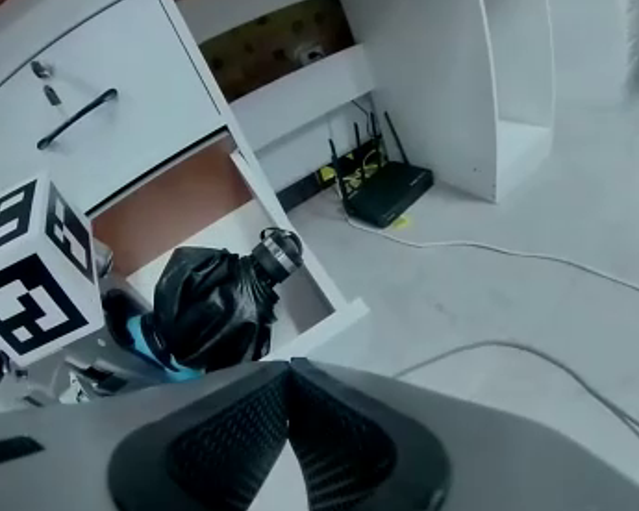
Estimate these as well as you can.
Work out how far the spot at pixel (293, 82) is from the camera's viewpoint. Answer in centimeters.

Close to 66.8 centimeters.

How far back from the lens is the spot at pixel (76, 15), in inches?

I'd say 6.4 inches.

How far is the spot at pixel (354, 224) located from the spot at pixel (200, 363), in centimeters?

Somewhere around 64.7 centimeters.

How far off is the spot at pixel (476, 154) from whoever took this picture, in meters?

0.614 meters, roughly.

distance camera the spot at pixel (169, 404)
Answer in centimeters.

That's 7.1 centimeters.

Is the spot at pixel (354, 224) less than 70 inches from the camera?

Yes.

